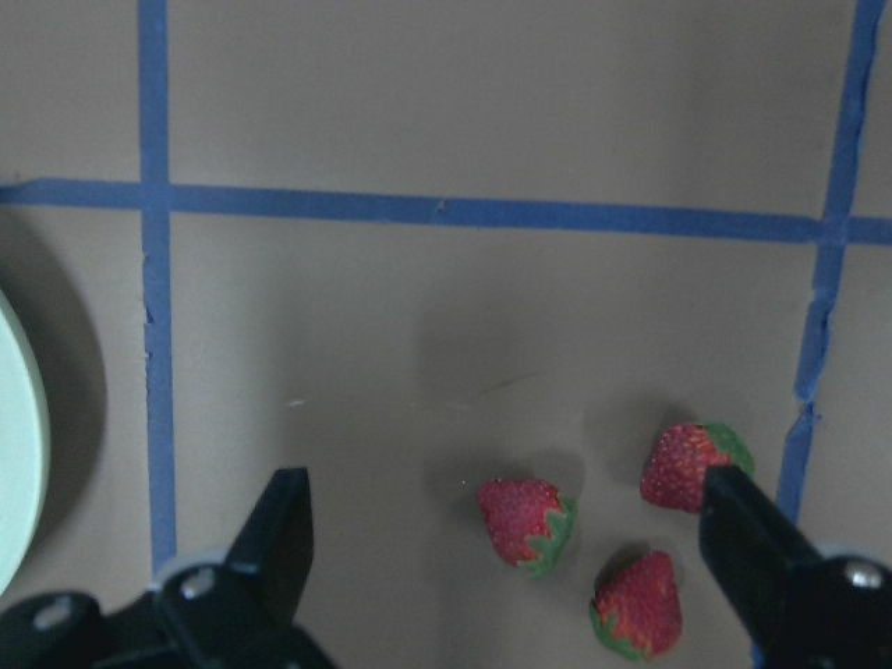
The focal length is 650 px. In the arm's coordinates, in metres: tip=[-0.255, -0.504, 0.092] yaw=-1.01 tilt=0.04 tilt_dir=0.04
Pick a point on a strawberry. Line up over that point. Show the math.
Strawberry: at (689, 446)
Where the gripper would land: (488, 399)
Offset right in the picture ~ 0.067 m
Offset up in the picture ~ -0.011 m
Picture right, in the arm's axes = (cos(yaw), sin(yaw)) = (cos(-1.01), sin(-1.01)) = (0.532, -0.847)
Picture up, in the arm's axes = (-sin(yaw), cos(yaw)) = (0.847, 0.532)
Move = offset right * picture right + offset up * picture up = 0.067 * (0.532, -0.847) + (-0.011) * (0.847, 0.532) = (0.026, -0.063) m
Target = tip + move = (-0.255, -0.504) + (0.026, -0.063) = (-0.229, -0.567) m
Distance to move = sqrt(0.026**2 + (-0.063)**2) = 0.068 m
Lined up already (within 0.02 m)? 0.068 >= 0.02, so no
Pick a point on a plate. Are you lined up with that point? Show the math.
Plate: at (22, 400)
Where the gripper would land: (488, 399)
Offset right in the picture ~ -0.160 m
Offset up in the picture ~ 0.006 m
Picture right, in the arm's axes = (cos(yaw), sin(yaw)) = (cos(-1.01), sin(-1.01)) = (0.532, -0.847)
Picture up, in the arm's axes = (-sin(yaw), cos(yaw)) = (0.847, 0.532)
Move = offset right * picture right + offset up * picture up = -0.160 * (0.532, -0.847) + 0.006 * (0.847, 0.532) = (-0.080, 0.139) m
Target = tip + move = (-0.255, -0.504) + (-0.080, 0.139) = (-0.335, -0.365) m
Distance to move = sqrt((-0.080)**2 + 0.139**2) = 0.160 m
Lined up (within 0.02 m)? 0.160 >= 0.02, so no
